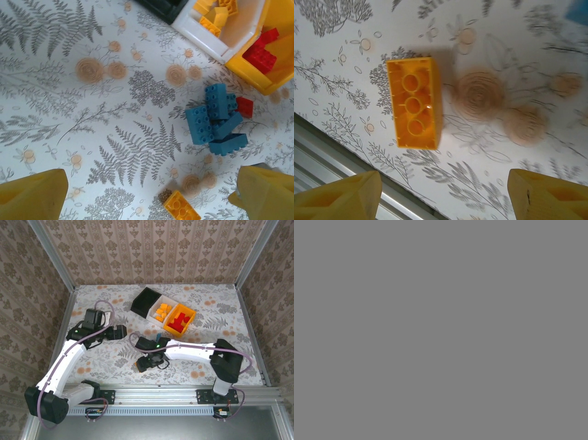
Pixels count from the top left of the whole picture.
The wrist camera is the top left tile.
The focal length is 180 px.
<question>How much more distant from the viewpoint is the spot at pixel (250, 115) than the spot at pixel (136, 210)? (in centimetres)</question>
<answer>By about 8.3cm.</answer>
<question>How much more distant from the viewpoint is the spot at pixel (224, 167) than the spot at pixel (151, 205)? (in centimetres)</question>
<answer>By about 6.0cm.</answer>
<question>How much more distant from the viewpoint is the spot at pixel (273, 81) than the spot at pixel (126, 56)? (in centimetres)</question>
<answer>By about 5.9cm.</answer>
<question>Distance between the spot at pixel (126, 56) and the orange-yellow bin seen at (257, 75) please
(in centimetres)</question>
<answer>Around 25.0cm.</answer>
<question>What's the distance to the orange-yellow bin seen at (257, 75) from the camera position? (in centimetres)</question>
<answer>33.9cm, roughly.</answer>
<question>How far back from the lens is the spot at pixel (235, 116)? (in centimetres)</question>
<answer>I'd say 31.9cm.</answer>
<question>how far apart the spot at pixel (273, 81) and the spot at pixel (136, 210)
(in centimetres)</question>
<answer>Straight line: 34.7cm.</answer>
